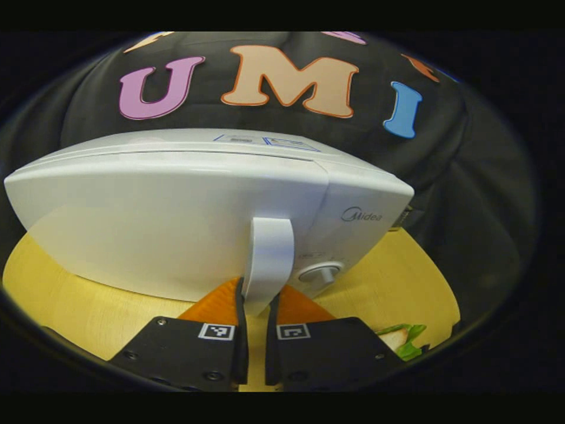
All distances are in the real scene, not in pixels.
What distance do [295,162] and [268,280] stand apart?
0.071m

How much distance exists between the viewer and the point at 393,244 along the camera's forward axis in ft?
1.529

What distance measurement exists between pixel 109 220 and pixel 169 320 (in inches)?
3.27

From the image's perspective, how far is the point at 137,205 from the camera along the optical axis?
8.0cm

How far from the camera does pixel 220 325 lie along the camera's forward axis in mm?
71

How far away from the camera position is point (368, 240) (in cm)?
12.5

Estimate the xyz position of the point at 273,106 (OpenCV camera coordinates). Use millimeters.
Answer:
(-13, -311, 421)

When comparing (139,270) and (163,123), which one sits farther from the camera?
(163,123)

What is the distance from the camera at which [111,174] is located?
6.5 centimetres

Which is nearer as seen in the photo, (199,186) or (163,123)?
(199,186)

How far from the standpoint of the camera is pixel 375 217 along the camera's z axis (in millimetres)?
108

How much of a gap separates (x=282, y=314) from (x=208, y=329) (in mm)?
43

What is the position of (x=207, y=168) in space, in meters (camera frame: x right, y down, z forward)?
(-0.032, -0.022, 0.075)

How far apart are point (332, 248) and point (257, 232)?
61 mm

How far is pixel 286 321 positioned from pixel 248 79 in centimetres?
52.2

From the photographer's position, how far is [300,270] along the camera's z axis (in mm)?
136

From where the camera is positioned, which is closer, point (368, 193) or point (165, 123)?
point (368, 193)

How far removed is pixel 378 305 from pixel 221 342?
329 mm

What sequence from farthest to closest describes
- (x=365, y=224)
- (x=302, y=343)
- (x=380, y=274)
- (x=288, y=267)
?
(x=380, y=274), (x=365, y=224), (x=288, y=267), (x=302, y=343)

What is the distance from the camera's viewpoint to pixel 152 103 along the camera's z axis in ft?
1.121

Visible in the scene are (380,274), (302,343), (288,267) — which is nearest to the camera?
(302,343)

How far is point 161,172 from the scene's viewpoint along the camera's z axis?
0.233 feet

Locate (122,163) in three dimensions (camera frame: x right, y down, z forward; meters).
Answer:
(-0.080, -0.029, 0.066)
